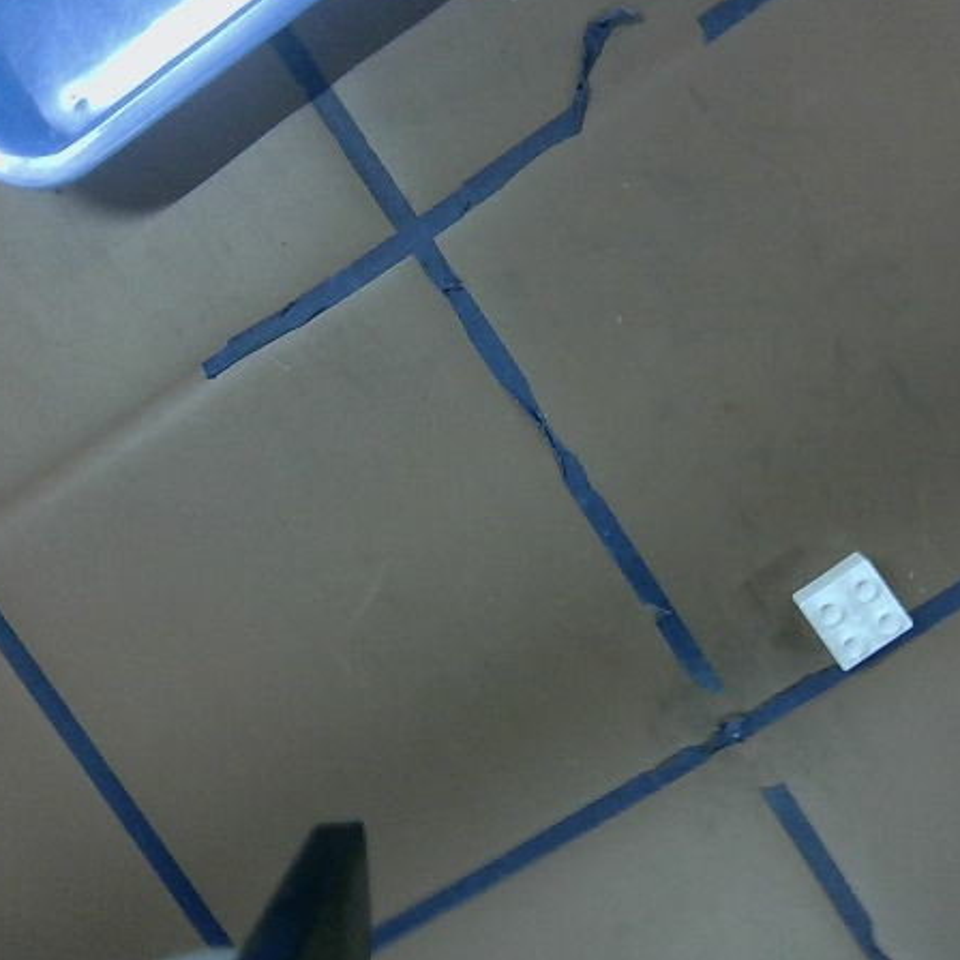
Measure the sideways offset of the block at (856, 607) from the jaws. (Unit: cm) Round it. right 9 centimeters
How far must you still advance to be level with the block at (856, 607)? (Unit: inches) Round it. around 9 inches
